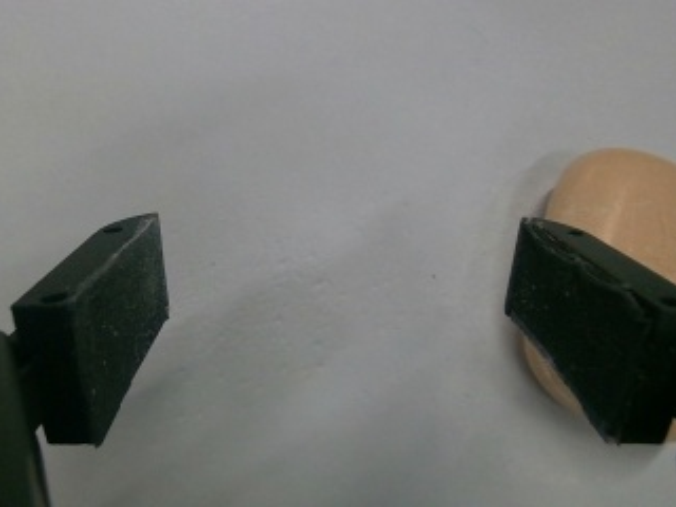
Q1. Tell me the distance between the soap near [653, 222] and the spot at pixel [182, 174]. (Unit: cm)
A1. 14.2 cm

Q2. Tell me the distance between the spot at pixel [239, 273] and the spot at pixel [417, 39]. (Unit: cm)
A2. 12.5 cm

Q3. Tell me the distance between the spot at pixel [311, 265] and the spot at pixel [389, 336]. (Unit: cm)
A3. 3.2 cm

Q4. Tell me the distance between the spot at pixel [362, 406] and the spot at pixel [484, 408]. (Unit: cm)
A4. 3.6 cm

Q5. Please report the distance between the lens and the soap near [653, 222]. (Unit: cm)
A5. 13.8 cm

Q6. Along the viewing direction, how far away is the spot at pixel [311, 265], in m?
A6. 0.141 m

